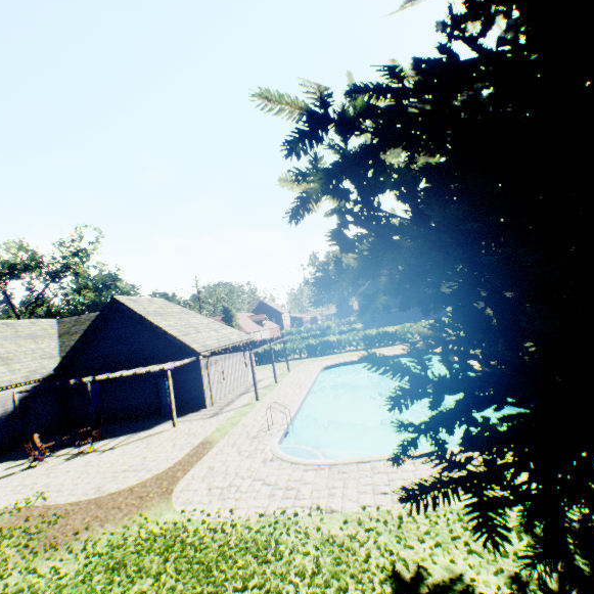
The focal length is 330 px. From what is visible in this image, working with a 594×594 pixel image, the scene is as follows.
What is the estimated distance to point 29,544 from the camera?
27.2ft

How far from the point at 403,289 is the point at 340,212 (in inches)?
85.8

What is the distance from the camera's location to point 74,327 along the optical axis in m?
26.2

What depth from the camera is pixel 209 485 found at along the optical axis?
993 centimetres

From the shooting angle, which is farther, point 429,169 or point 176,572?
point 176,572

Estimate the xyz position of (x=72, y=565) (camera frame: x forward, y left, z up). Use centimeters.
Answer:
(724, 487, -581)

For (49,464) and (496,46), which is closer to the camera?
(496,46)

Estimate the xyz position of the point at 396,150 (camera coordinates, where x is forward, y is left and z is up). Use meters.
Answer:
(6.04, -1.85, 2.74)

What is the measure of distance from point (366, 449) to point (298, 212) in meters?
15.5

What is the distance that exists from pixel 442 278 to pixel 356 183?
54.3 inches

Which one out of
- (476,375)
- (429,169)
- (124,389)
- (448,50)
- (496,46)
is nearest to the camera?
(476,375)

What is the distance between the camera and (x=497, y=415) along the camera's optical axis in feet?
54.5

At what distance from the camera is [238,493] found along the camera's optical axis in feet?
30.0

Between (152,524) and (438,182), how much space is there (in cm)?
986

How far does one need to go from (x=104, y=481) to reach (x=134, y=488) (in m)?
1.83

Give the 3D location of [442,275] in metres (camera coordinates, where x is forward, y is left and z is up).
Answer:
(3.13, -1.40, 0.21)

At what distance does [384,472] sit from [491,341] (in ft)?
21.3

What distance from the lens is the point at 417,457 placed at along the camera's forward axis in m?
2.41

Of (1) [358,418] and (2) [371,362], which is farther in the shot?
(1) [358,418]

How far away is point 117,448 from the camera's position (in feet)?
49.7

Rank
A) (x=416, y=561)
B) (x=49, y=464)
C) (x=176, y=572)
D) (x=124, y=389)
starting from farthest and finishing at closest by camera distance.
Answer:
(x=124, y=389) > (x=49, y=464) > (x=176, y=572) > (x=416, y=561)

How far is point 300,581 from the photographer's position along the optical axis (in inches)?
226

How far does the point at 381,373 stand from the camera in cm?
297
